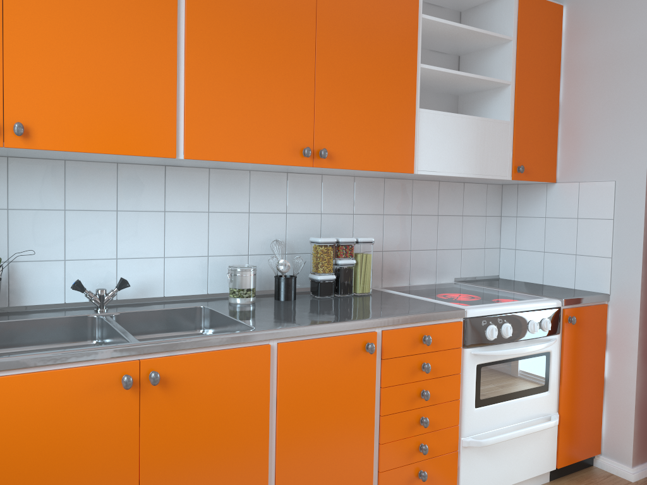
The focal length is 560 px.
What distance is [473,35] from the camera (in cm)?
268

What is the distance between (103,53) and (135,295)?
0.93 meters

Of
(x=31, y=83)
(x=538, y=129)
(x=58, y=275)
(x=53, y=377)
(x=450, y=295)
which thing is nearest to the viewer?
(x=53, y=377)

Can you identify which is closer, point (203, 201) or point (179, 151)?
point (179, 151)

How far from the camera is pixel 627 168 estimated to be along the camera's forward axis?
8.70ft

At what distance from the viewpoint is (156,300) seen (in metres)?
2.25

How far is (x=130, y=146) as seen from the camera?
183 centimetres

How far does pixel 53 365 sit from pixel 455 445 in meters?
1.56

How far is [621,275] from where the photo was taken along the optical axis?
2678 millimetres

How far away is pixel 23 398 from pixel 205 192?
3.73ft

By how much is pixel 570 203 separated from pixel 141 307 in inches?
85.8

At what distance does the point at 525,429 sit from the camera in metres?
2.37

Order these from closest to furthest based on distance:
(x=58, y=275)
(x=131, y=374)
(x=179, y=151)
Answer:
(x=131, y=374), (x=179, y=151), (x=58, y=275)

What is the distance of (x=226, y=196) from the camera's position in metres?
2.40

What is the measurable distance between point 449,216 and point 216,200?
4.46ft

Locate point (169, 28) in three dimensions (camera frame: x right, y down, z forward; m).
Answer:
(-0.46, -0.69, 1.87)

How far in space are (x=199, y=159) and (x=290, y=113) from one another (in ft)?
1.33

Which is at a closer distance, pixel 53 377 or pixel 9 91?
pixel 53 377

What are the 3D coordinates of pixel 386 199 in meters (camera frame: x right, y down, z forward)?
(0.41, -0.19, 2.84)

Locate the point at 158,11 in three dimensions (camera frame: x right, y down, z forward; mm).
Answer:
(-490, -744, 1854)

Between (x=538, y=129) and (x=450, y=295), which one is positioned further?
(x=538, y=129)

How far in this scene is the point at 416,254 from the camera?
2963mm

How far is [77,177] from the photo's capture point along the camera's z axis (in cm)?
209
